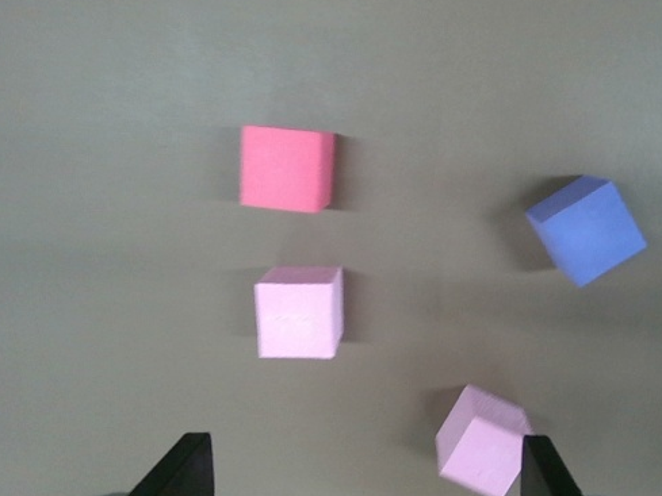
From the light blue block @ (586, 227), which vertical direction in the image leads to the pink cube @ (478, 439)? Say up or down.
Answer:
down
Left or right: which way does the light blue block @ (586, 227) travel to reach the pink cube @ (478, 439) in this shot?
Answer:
left
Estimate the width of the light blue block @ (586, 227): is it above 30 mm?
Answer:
yes
